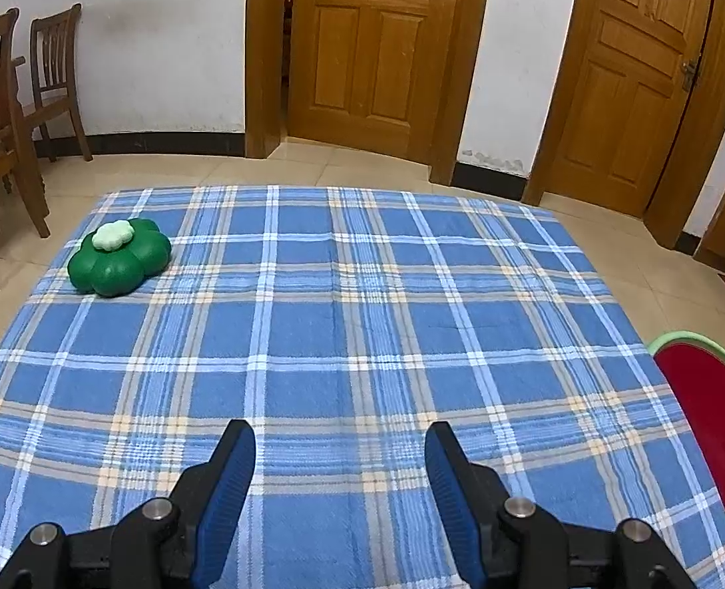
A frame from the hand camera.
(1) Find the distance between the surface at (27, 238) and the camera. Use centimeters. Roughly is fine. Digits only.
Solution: 128
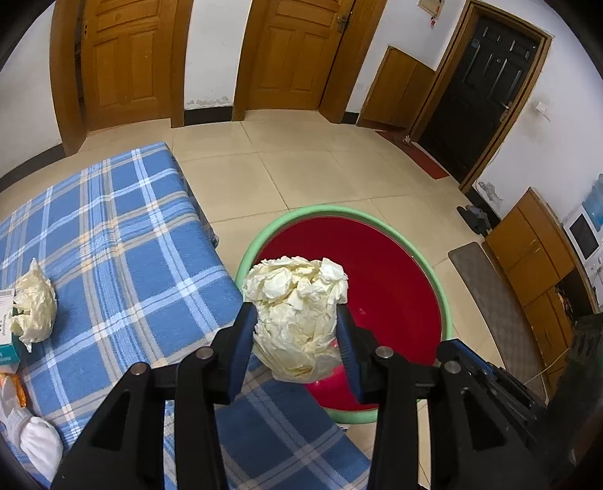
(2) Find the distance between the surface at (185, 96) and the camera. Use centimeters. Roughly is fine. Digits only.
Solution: 118
